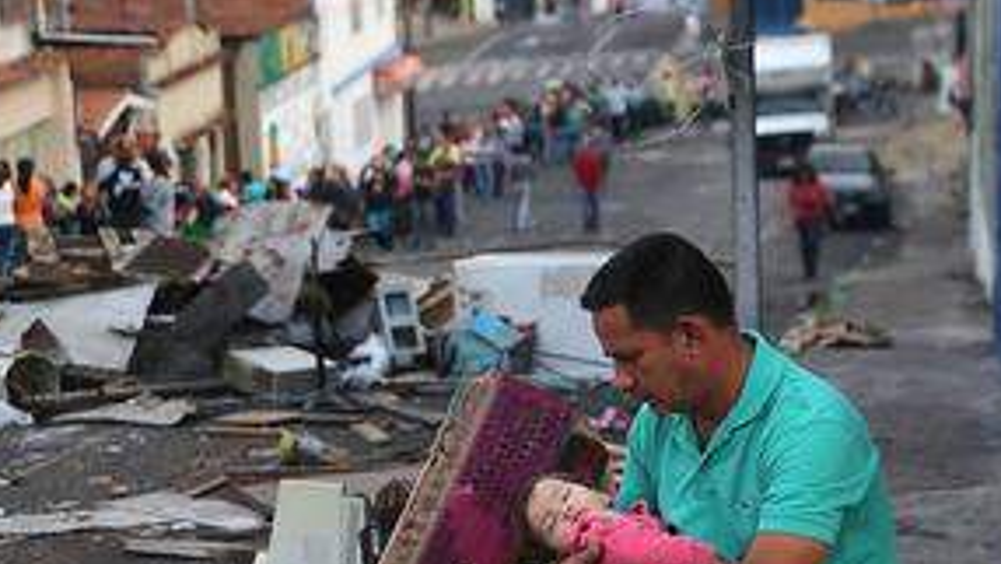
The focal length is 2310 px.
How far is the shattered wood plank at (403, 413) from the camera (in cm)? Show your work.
Edges: (363, 397), (441, 424)
Actual size: about 38.7 cm
Apparent size = sqrt((441 - 363)^2 + (424 - 397)^2) = 83 px
Depth = focal length * actual size / apparent size = 2310 * 38.7 / 83 = 1077.1 cm
